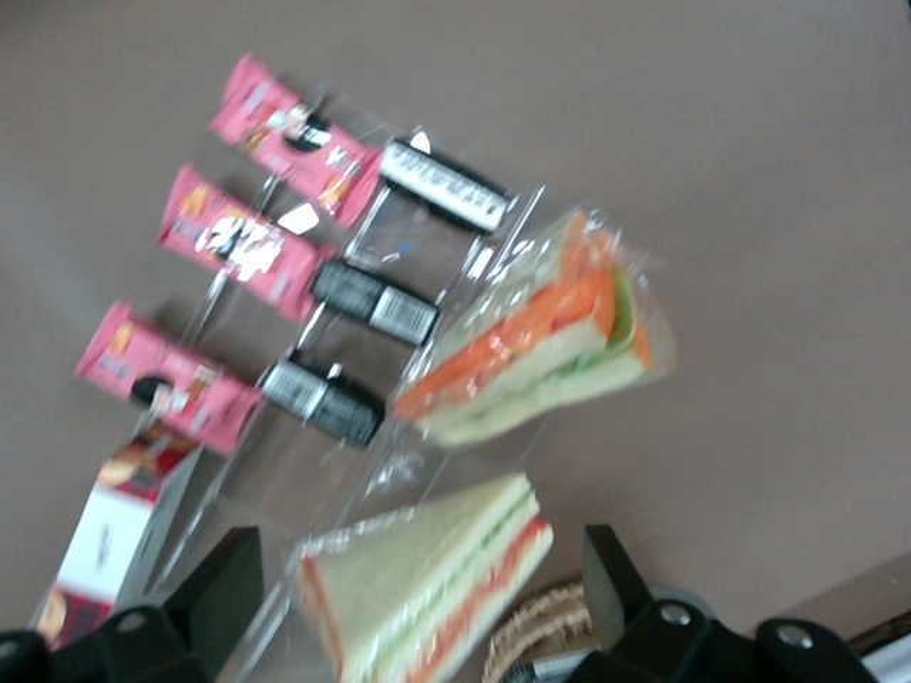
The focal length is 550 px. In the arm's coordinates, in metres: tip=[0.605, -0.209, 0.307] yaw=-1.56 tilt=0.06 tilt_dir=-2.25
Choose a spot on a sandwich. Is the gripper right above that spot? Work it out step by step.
Sandwich: pixel (403, 591)
Where the gripper would land: (433, 405)
Gap right in the picture ≈ -0.016 m
Gap up in the picture ≈ -0.076 m
Picture right, in the arm's axes = (cos(yaw), sin(yaw)) = (cos(-1.56), sin(-1.56)) = (0.011, -1.000)
Picture up, in the arm's axes = (-sin(yaw), cos(yaw)) = (1.000, 0.011)
Move = gap right · picture right + gap up · picture up = -0.016 · (0.011, -1.000) + (-0.076) · (1.000, 0.011) = (-0.076, 0.015) m
Goal = tip + move = (0.605, -0.209) + (-0.076, 0.015) = (0.529, -0.194) m
Length of the move = √((-0.076)² + 0.015²) = 0.077 m
Lined up (within 0.02 m)? 0.077 ≥ 0.02, so no
